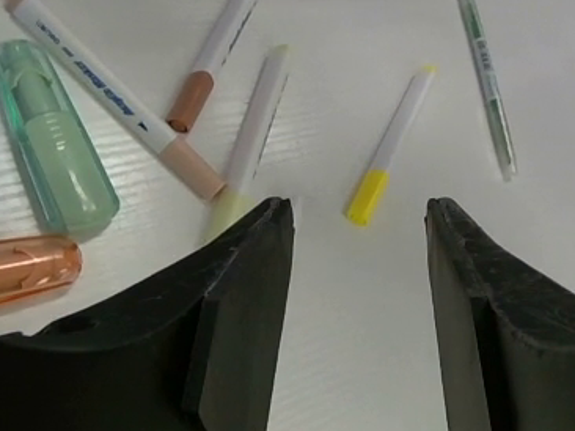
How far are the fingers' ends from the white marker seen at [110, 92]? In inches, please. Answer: 6.6
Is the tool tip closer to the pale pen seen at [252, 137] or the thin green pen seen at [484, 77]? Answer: pale pen
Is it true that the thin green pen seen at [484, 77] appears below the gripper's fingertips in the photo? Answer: No
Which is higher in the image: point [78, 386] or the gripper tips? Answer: The gripper tips
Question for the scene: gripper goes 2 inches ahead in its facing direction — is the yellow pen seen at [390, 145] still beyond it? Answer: Yes
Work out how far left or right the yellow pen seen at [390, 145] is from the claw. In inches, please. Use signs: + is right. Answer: 0.5
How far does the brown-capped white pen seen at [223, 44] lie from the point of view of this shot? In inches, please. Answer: 12.1
